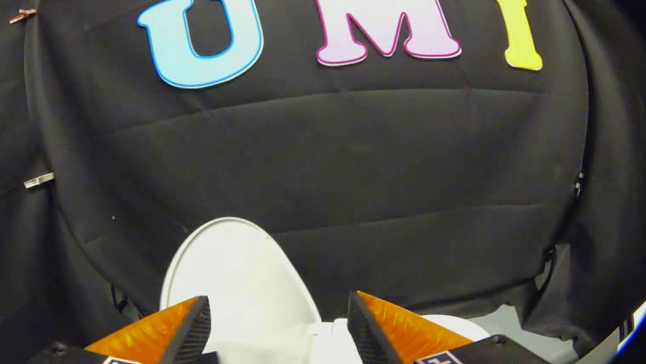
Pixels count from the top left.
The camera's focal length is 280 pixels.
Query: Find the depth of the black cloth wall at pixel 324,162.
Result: Around 0.712 m
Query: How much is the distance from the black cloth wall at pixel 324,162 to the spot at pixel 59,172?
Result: Around 0.867 m
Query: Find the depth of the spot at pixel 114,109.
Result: Around 0.614 m
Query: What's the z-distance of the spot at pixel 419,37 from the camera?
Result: Around 0.581 m
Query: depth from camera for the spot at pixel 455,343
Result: Around 0.090 m
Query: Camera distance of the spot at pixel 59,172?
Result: Around 0.620 m
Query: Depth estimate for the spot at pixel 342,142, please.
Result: Around 0.692 m
